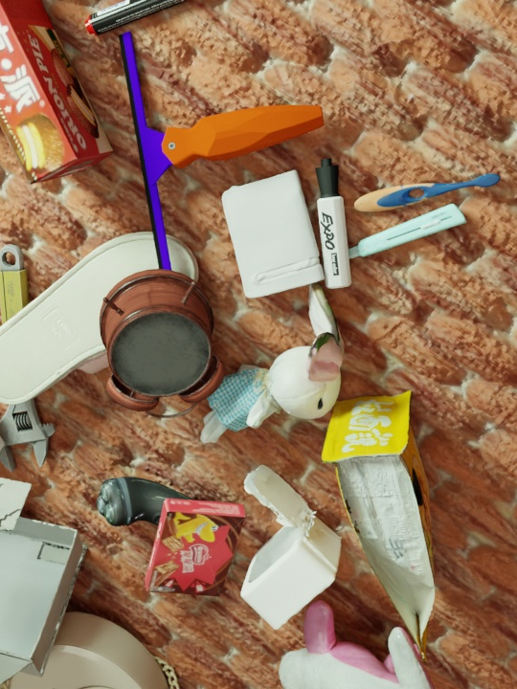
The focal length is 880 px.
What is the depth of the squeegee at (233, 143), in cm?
85.1
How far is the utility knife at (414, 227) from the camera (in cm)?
86.1
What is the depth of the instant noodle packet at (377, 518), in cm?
86.4
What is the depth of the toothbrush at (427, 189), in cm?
84.2
